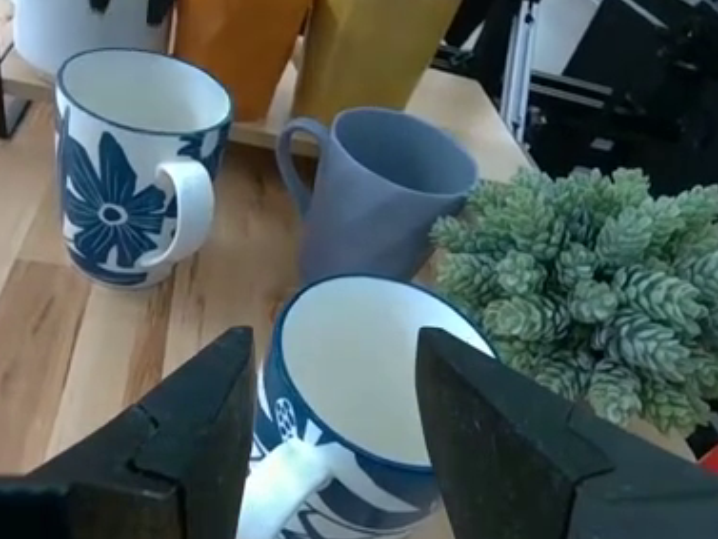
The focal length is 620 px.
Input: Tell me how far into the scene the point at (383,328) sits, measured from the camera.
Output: 234 millimeters
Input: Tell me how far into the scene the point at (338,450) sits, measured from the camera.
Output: 182 millimeters
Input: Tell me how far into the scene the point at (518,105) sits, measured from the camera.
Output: 684 millimeters
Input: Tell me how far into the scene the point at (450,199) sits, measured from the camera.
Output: 329 millimeters
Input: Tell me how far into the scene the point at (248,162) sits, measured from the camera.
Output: 468 millimeters
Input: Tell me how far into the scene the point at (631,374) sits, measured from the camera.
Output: 281 millimeters
